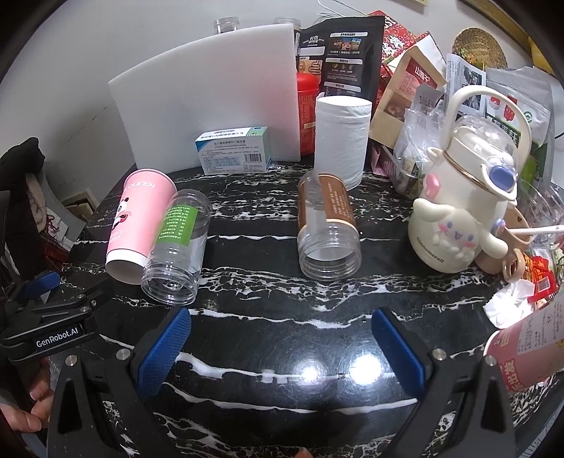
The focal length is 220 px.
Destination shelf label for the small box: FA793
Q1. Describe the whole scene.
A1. A gripper with blue pads reaches over a black marble-patterned table holding a pink cup, clear containers with green and brown labels, a small box and a white roll. A cream-colored pot with a handle sits on the right among assorted packages and clutter. A large white panel stands behind the items on the left.

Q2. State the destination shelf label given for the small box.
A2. FA793

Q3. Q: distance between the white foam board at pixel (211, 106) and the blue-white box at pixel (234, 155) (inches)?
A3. 4.0 inches

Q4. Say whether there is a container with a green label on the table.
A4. Yes, there is a clear container with a green label on the table.

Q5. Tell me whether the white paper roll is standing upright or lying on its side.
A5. The white paper roll is standing upright.

